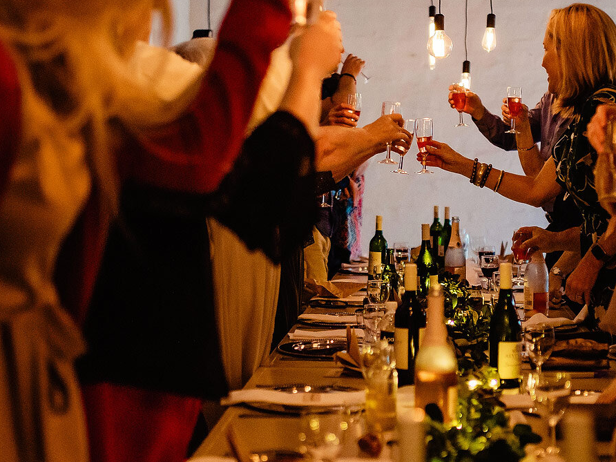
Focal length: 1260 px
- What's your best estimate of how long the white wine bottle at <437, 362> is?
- Roughly 0.9ft
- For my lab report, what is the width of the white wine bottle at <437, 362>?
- Roughly 0.3ft
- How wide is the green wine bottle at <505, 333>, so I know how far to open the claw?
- Roughly 0.3ft
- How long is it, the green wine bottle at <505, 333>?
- Roughly 1.0ft
